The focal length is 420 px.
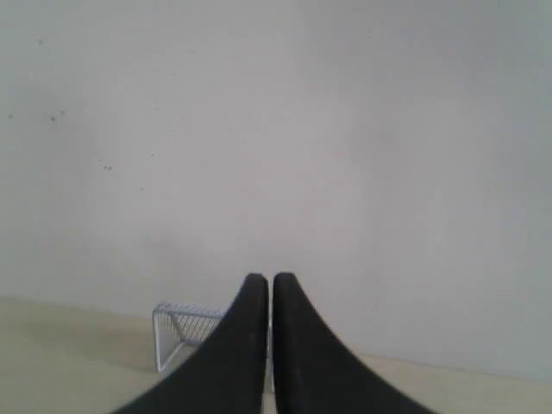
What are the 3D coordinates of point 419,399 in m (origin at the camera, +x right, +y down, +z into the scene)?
(0.226, 0.328, 0.670)

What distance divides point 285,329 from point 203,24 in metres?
0.698

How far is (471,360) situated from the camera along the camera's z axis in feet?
2.399

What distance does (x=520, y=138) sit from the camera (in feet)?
2.054

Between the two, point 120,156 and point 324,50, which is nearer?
point 324,50

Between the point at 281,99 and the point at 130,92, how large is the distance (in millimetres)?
281

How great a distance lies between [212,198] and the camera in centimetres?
78.3

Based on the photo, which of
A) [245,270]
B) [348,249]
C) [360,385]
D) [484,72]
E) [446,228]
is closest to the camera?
[360,385]

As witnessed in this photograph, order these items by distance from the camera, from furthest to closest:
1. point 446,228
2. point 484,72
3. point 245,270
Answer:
point 245,270 > point 446,228 > point 484,72

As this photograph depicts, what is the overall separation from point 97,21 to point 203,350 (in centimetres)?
80.8

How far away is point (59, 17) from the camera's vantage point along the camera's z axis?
773 mm

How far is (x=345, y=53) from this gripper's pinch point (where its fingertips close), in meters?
0.602

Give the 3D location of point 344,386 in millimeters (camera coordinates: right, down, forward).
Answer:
(11, 31, 66)

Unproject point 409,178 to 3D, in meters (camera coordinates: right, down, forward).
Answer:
(0.215, -0.018, 0.681)

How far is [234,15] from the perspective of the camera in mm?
690

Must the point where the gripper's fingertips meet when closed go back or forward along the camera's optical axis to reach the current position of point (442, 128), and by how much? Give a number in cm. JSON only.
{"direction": "forward", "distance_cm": 53.0}

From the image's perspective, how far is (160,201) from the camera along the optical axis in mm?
814

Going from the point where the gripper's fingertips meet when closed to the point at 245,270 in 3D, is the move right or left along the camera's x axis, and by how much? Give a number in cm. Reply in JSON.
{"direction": "left", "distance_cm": 5.5}

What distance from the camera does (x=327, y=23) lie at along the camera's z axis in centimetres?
65.7

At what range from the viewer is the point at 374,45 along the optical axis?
2.121 ft

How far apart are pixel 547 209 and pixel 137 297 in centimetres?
76.1

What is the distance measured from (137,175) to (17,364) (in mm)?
393

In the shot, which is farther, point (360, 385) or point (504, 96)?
point (504, 96)

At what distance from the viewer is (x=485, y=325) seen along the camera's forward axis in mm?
709

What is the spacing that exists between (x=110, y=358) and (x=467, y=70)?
765 millimetres

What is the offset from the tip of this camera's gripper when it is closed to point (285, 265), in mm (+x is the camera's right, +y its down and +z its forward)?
(19, 107, 658)

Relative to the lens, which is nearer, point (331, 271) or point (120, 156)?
point (331, 271)
